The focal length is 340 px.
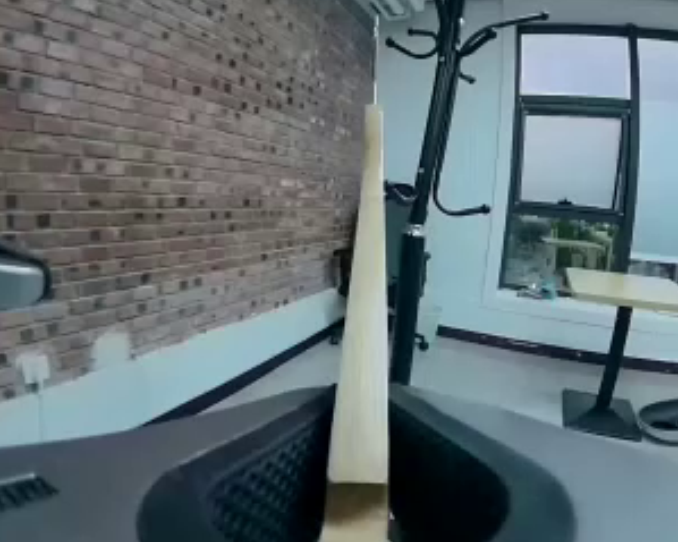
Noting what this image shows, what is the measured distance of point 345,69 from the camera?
6.986 feet

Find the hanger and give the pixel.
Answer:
(436, 112)

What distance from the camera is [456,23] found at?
0.57 meters

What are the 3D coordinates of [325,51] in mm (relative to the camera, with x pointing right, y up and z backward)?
(-109, 1383, -1895)

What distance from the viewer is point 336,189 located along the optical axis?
239.3cm

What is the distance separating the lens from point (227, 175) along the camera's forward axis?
1.54 meters

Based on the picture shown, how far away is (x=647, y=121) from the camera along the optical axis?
1.83 metres

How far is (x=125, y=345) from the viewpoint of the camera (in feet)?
4.18

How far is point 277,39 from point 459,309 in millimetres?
2238

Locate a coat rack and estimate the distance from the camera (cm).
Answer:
(427, 157), 64.7 cm

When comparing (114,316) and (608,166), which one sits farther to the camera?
(608,166)

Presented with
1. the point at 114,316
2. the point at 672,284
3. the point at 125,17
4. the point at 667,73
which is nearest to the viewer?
the point at 125,17

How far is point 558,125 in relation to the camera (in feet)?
7.22

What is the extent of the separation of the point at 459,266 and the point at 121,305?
2.18 metres

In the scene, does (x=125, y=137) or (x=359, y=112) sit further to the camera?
(x=359, y=112)

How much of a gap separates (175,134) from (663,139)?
3.17m

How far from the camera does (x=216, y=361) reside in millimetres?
1724

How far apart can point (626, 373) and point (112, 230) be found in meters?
3.04

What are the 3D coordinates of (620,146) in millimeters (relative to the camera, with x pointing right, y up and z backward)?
(2158, 888, -2014)
